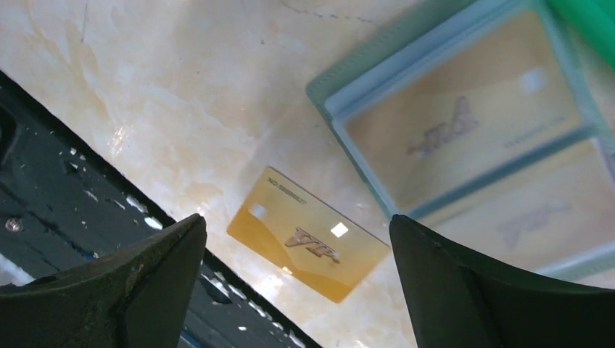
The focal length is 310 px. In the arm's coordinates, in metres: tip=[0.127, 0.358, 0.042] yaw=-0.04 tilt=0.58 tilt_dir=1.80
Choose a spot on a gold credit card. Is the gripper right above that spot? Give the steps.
Gold credit card: pixel (285, 224)
Where the gripper would land: (308, 197)
Offset right in the image: about -0.013 m
Offset up in the image: about -0.020 m
Image right, in the arm's axes = (cos(yaw), sin(yaw)) = (cos(-0.04), sin(-0.04)) = (0.999, -0.040)
Image up, in the arm's axes = (-sin(yaw), cos(yaw)) = (0.040, 0.999)
Move = offset right * image right + offset up * image up = -0.013 * (0.999, -0.040) + (-0.020) * (0.040, 0.999) = (-0.014, -0.019) m
Target = tip + move = (0.127, 0.358) + (-0.014, -0.019) = (0.113, 0.339) m
Length of the move = sqrt((-0.014)^2 + (-0.019)^2) = 0.024 m
Lined up (within 0.02 m)? 0.024 >= 0.02, so no
